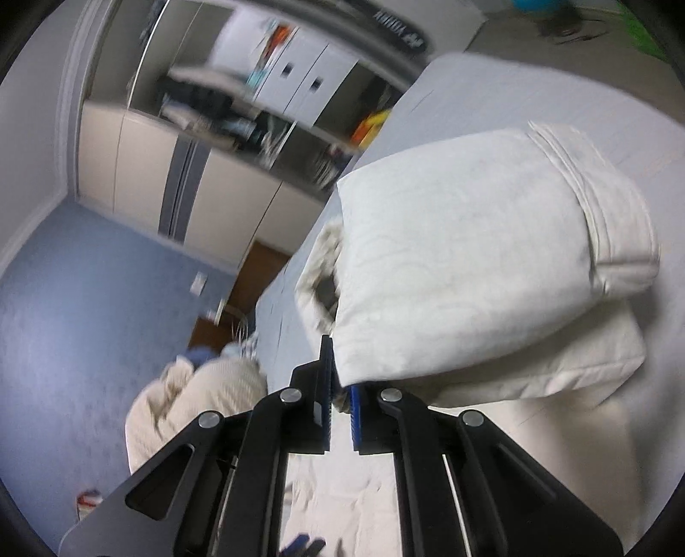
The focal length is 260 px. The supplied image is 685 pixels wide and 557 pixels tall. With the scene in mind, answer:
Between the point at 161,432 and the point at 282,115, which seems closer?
the point at 161,432

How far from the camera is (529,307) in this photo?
0.278 feet

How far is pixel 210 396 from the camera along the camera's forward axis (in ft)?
2.645

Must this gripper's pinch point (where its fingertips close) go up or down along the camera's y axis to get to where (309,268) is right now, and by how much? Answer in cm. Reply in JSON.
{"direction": "up", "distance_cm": 6.5}

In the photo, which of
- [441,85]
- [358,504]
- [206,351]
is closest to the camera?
[358,504]

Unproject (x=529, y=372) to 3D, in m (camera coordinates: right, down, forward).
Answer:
(0.088, 0.043, 0.094)

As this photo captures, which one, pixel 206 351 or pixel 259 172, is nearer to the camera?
pixel 206 351

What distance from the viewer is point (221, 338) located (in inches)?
64.26

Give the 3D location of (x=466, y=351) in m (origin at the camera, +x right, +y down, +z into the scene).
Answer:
(0.050, 0.028, 0.093)

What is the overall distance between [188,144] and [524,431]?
1.891 m

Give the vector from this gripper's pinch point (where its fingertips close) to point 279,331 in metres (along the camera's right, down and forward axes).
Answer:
(-0.255, 0.178, 0.936)

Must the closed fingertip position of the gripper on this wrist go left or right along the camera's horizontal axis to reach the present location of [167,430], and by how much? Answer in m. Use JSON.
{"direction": "left", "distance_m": 0.613}

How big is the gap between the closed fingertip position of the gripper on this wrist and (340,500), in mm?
379

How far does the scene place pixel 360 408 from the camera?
0.262 ft

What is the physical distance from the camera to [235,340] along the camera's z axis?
1.672m

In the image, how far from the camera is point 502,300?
0.090m

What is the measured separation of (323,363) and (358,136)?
1.759 meters

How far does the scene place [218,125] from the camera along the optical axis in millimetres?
1359

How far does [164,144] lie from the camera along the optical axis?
1.271 m

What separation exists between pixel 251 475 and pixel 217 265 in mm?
2258

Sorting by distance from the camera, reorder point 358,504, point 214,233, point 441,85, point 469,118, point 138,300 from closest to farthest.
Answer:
point 358,504, point 469,118, point 441,85, point 138,300, point 214,233

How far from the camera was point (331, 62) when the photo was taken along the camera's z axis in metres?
1.080

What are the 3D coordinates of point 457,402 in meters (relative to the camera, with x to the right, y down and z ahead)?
(0.056, 0.059, 0.109)

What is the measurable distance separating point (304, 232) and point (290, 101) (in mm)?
899

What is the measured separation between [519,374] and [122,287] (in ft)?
6.952

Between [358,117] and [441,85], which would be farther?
[358,117]

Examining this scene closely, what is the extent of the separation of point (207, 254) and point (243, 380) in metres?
1.420
